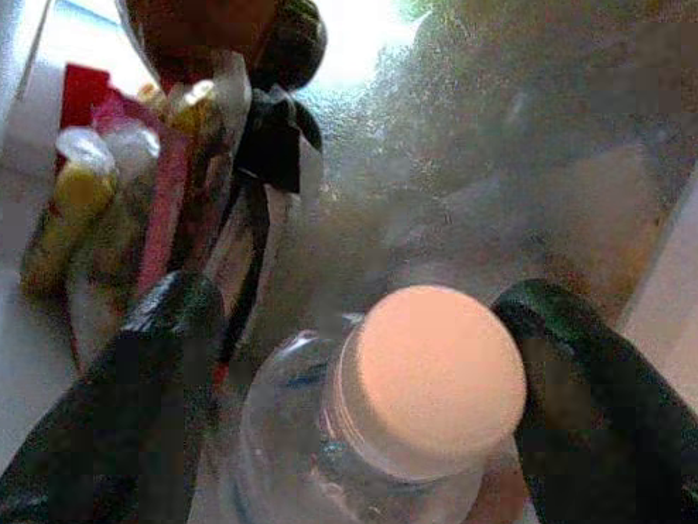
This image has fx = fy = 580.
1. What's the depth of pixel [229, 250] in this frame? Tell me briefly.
Pixel [229, 250] sits about 0.30 meters away.
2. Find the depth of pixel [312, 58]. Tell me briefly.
Pixel [312, 58] sits about 0.30 meters away.
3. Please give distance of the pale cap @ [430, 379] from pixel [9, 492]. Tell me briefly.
I get 0.05 meters.
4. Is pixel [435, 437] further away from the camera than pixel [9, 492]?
yes
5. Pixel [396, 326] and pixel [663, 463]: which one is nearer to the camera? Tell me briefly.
It looks like pixel [663, 463] is nearer.
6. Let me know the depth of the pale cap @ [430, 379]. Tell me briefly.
That's 0.08 meters.
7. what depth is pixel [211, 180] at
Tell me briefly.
Roughly 0.28 meters from the viewpoint.
